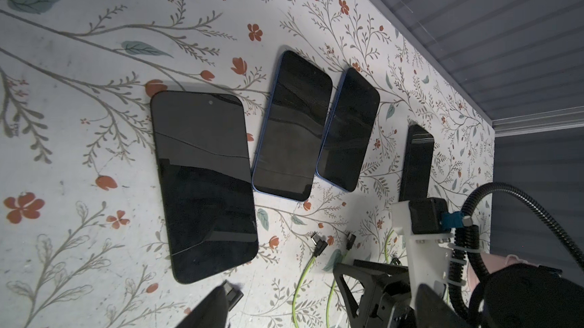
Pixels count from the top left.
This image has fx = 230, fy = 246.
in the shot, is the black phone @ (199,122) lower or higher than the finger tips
The black phone @ (199,122) is higher in the shot.
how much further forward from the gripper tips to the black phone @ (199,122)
Around 12.4 cm to go.
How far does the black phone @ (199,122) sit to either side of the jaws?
Approximately 10.1 cm to the left.
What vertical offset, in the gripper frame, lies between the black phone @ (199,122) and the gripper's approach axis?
The black phone @ (199,122) is 3.4 cm up.
